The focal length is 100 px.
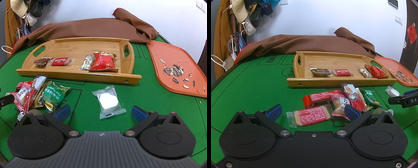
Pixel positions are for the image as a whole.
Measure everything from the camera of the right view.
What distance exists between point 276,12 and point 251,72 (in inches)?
33.56

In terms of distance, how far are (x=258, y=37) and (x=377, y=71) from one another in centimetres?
116.7

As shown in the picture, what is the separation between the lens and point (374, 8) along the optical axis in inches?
28.30

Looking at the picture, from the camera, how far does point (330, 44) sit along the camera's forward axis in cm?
51.1

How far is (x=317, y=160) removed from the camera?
0.122 ft

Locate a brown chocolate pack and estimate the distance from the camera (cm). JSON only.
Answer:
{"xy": [320, 72], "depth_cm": 26.3}

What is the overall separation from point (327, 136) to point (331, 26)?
1043 millimetres

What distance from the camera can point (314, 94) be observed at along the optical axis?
0.210 meters

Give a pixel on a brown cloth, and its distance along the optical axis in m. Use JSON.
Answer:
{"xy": [308, 42], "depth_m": 0.479}

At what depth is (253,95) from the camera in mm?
212

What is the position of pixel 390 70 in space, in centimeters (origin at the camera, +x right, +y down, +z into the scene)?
(41.7, -6.2, 40.0)

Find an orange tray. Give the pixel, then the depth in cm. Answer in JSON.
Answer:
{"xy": [392, 66], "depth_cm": 46.0}

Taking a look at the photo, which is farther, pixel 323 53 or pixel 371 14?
pixel 371 14

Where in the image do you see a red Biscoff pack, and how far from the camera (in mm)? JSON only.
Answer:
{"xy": [341, 72], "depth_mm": 292}

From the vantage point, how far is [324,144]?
4.9cm

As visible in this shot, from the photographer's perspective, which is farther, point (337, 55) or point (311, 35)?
point (311, 35)

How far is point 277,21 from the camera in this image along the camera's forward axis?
2.730 ft

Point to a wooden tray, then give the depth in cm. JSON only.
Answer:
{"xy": [327, 60], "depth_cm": 39.8}

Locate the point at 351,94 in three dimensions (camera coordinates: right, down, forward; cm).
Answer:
(8.0, 2.7, 19.5)

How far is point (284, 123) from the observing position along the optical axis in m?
0.158

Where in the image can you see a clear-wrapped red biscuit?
(312, 115)

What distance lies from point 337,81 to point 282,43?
0.362 meters

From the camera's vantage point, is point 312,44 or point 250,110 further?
point 312,44
